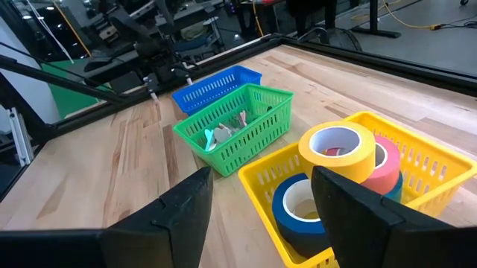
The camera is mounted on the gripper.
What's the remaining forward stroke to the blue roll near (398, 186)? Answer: ~3.1 inches.
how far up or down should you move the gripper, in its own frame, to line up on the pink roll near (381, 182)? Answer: Down by 1.9 inches.
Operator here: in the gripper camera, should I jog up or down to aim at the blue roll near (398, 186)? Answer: Down.
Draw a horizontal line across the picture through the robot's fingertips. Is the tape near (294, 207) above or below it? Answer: Below.
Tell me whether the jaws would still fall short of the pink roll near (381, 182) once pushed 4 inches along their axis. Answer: No.
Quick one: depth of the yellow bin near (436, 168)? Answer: ~7.6 inches.
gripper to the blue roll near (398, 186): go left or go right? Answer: Right.
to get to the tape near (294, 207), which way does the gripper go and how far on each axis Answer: Right by 1.3 inches, down by 2.9 inches, forward by 2.8 inches.
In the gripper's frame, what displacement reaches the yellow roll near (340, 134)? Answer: Right by 3.0 inches, down by 0.8 inches, forward by 4.2 inches.
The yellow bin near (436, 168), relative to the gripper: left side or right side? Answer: Right.
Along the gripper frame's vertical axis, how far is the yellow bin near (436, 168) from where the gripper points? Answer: Down by 1.5 inches.
